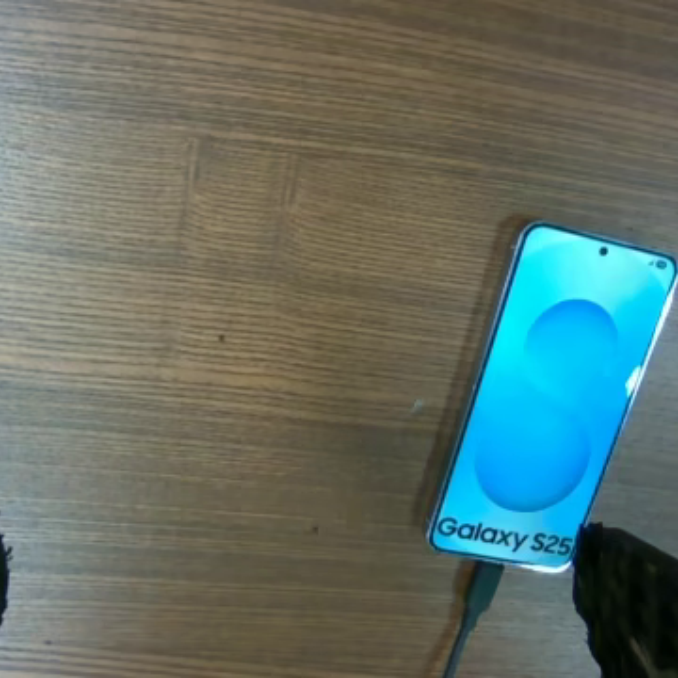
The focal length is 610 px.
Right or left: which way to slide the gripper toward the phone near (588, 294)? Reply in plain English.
The answer is right.
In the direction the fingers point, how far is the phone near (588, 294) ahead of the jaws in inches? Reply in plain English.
That'd be 6.2 inches.
